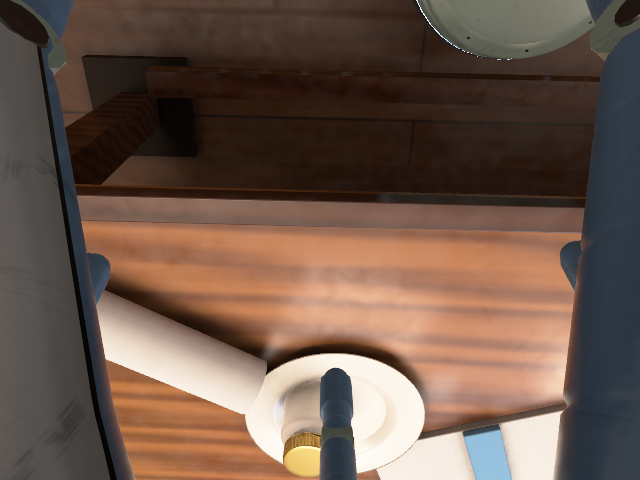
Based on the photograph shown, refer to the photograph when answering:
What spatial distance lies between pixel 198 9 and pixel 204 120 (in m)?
0.28

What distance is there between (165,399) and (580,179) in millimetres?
1269

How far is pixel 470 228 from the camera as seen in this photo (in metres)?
0.48

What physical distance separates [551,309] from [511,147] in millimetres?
881

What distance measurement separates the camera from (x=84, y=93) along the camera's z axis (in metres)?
1.27

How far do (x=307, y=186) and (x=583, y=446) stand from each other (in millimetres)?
1372

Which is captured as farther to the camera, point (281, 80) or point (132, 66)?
point (132, 66)

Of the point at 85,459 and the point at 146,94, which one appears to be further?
the point at 146,94

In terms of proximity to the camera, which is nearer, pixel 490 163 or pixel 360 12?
pixel 360 12

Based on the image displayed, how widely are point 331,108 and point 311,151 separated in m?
0.13

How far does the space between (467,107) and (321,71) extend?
0.43 meters

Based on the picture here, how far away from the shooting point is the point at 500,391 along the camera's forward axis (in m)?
0.63

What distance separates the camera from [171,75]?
1.07 metres

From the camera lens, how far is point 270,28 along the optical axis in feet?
3.89

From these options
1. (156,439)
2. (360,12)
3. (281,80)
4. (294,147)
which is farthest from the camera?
(294,147)

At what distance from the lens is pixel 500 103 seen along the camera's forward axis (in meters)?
1.09

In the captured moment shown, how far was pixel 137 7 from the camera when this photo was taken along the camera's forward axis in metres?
1.17

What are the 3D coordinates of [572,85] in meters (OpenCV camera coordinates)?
(0.567, -0.347, 1.070)

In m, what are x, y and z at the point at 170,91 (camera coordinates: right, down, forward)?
(-0.342, -0.340, 1.090)

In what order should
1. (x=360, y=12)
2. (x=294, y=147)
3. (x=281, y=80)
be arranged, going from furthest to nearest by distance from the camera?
(x=294, y=147)
(x=360, y=12)
(x=281, y=80)

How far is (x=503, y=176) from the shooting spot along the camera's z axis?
1.38m

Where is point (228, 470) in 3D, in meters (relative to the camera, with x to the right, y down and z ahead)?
(-0.139, 0.351, 0.726)

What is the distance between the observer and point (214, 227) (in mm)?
512
